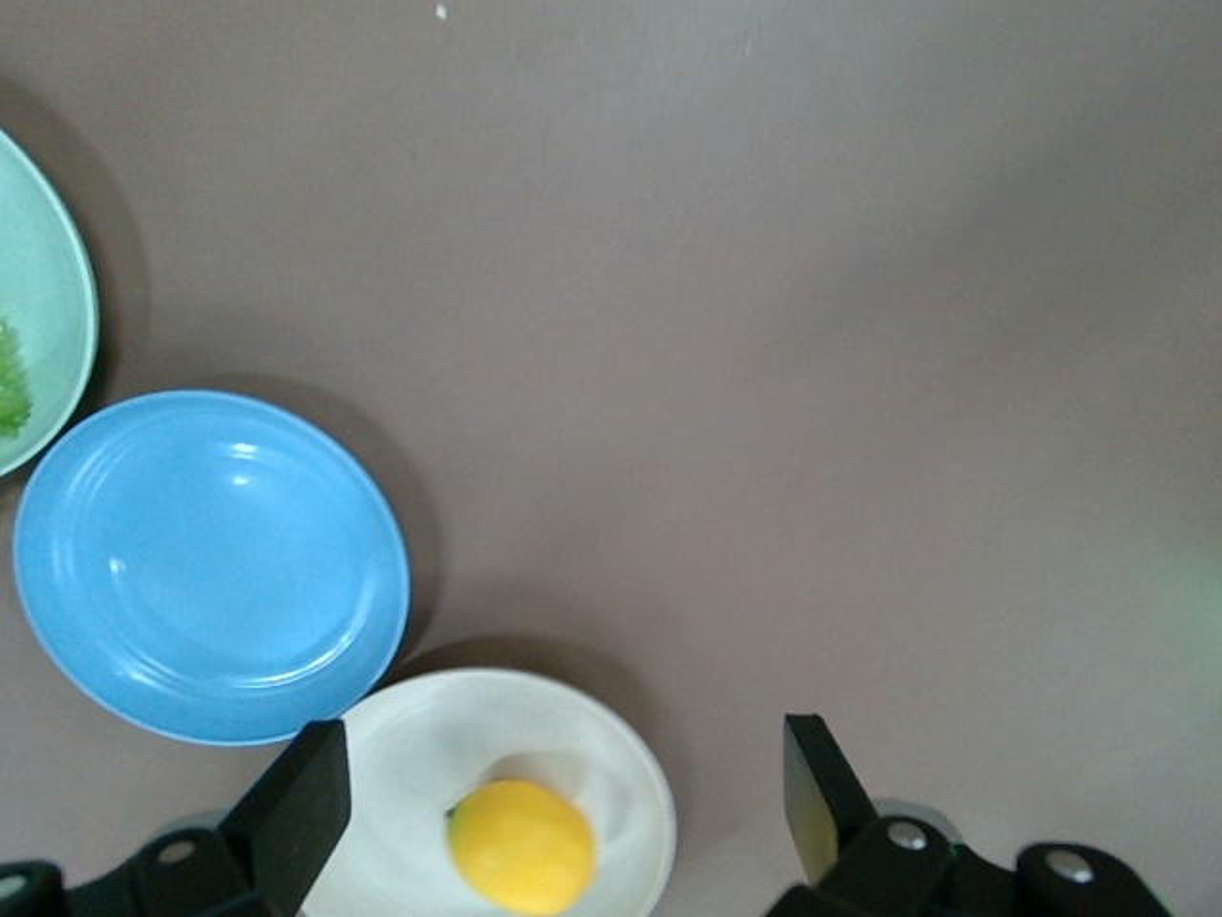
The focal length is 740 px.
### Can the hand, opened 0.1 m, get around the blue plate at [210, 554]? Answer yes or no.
no

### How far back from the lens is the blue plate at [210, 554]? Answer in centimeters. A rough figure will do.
The depth is 39 cm.

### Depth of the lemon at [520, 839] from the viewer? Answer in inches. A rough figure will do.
The lemon at [520, 839] sits about 15 in away.

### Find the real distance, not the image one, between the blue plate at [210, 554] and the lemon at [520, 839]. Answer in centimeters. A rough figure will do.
22 cm

